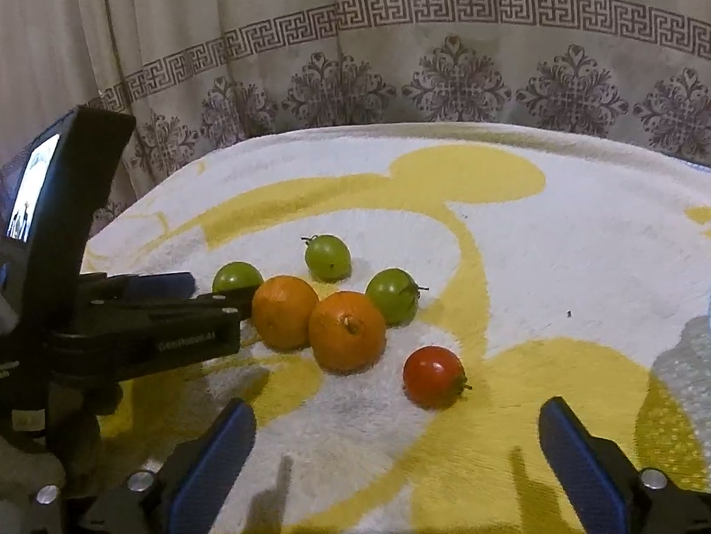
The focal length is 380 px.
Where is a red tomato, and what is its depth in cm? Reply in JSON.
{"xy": [433, 376], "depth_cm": 16.0}
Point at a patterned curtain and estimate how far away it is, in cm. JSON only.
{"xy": [459, 71], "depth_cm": 41.9}
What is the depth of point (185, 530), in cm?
6.3
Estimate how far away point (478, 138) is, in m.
0.39
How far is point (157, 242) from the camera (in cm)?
30.7
